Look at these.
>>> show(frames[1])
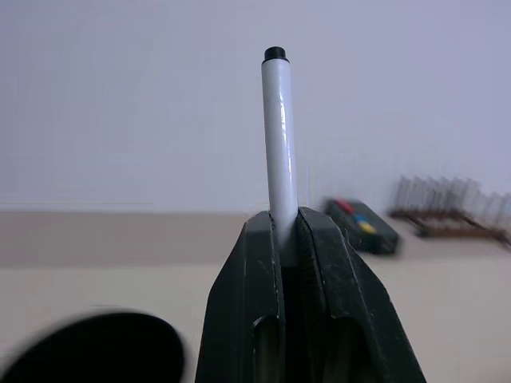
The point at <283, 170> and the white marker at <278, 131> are 0.012 m apart.
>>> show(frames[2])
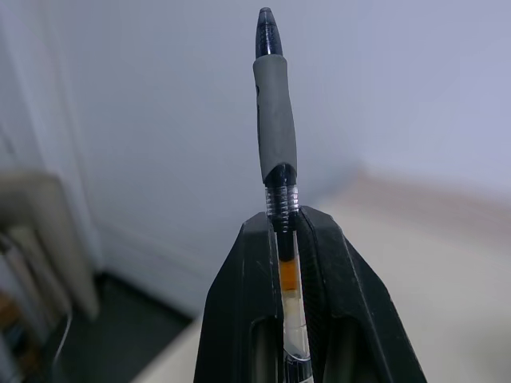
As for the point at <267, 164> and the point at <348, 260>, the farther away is the point at <267, 164>.
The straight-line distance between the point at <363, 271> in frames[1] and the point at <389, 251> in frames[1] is 0.522 m.
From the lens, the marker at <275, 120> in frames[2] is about 0.105 m away.
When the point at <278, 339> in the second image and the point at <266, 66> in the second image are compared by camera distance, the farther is the point at <266, 66> in the second image.
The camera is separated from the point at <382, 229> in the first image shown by 0.567 m.
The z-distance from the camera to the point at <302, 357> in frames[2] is 0.096 m.
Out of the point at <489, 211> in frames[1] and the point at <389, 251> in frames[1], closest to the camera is the point at <389, 251> in frames[1].
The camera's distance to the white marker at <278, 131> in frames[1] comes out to 0.095 m.
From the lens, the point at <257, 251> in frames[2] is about 0.075 m away.
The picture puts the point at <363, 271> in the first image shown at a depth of 0.066 m.
